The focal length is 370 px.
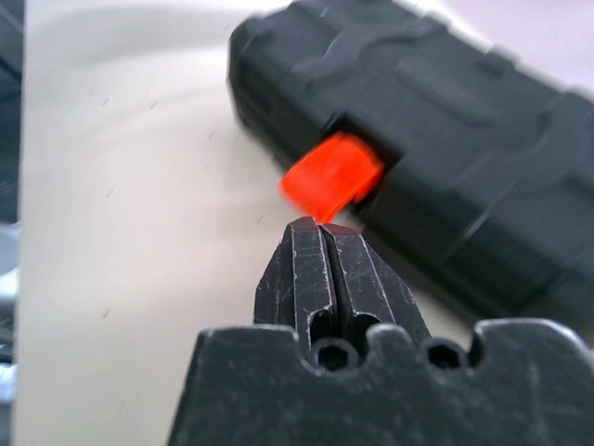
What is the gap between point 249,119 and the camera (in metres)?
0.221

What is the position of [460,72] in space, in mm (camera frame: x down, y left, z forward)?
(-79, -90, 198)

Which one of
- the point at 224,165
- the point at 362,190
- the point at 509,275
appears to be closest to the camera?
the point at 509,275

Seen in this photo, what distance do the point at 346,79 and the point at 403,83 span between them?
29 millimetres

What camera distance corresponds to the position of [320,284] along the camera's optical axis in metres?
0.067

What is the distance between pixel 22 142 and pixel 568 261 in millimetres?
298

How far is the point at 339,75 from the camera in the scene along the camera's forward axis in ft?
0.607

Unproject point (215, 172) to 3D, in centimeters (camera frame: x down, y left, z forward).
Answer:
(-2.9, 4.8, 22.7)

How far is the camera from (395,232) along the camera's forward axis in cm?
16.7

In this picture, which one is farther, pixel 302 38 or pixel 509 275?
pixel 302 38

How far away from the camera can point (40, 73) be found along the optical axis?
275 mm

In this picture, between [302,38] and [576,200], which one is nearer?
[576,200]

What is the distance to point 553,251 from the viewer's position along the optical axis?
13.4cm

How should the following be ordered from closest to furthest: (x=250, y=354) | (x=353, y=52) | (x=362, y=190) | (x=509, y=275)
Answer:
1. (x=250, y=354)
2. (x=509, y=275)
3. (x=362, y=190)
4. (x=353, y=52)

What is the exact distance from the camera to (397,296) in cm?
6.6

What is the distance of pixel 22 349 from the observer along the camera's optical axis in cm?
16.2

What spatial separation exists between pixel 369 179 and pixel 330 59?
0.243ft

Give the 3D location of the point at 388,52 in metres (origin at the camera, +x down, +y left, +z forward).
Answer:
(-0.090, -0.051, 0.199)

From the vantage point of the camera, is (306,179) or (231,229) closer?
(306,179)

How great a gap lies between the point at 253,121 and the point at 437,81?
0.337 feet

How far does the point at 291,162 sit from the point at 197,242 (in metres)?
0.067

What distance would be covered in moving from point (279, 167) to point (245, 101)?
4.4 centimetres

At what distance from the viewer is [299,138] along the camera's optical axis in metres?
0.186
